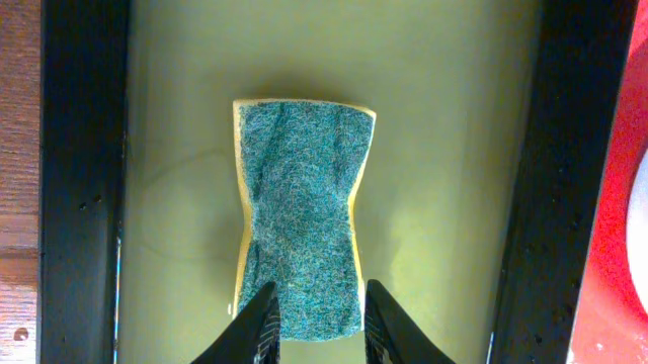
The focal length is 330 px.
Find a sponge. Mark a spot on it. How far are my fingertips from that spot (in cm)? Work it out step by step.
Where the fingertips would meet: at (321, 298), depth ≈ 9.5 cm
Sponge: at (302, 138), depth ≈ 12.0 cm
Ahead = object depth − fingertip depth = 12.0 − 9.5 = 2.5 cm
Right of the fingertips ≈ -0.7 cm
Down from the fingertips ≈ -5.0 cm
Total distance = √(ahead² + right² + down²) = √(2.5² + (-0.7)² + (-5.0)²) = 5.6 cm
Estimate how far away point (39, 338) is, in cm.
10.3
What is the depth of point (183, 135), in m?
0.140
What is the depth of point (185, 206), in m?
0.143
